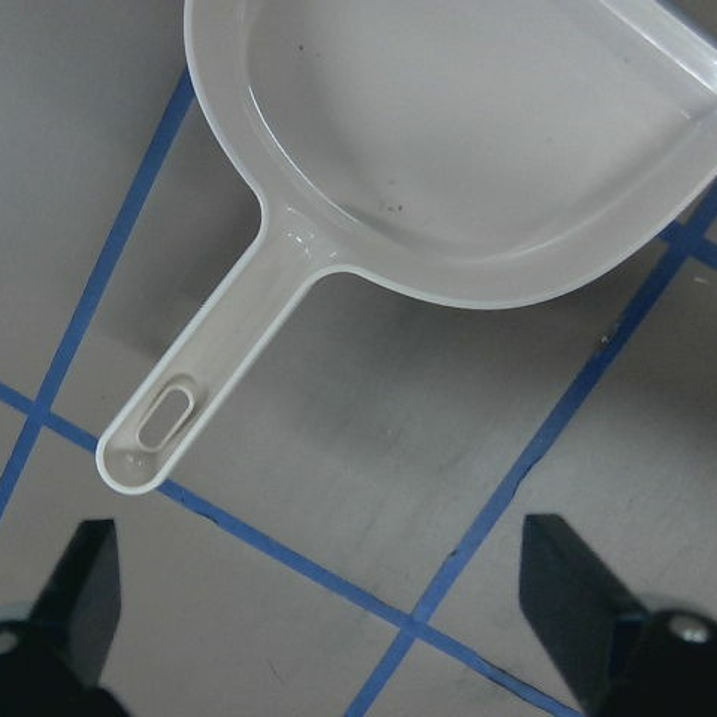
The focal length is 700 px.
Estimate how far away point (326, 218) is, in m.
0.32
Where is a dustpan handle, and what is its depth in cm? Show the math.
Location: (153, 432)
Opposite edges: (108, 484), (313, 226)
Span in pixels = sqrt((313 - 108)^2 + (484 - 226)^2) = 330 px
Real span: about 13.7 cm
Depth = focal length * real span / span in pixels = 700 * 13.7 / 330 = 29.1 cm
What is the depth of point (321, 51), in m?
0.32
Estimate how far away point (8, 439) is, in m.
0.39
